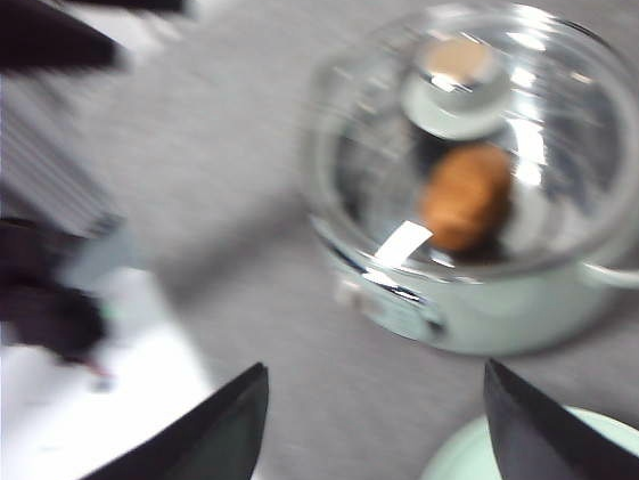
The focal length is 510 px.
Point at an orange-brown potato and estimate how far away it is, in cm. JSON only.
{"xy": [464, 204], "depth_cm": 37.2}
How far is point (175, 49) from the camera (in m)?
0.728
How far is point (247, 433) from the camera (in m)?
0.107
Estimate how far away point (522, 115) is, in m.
0.437
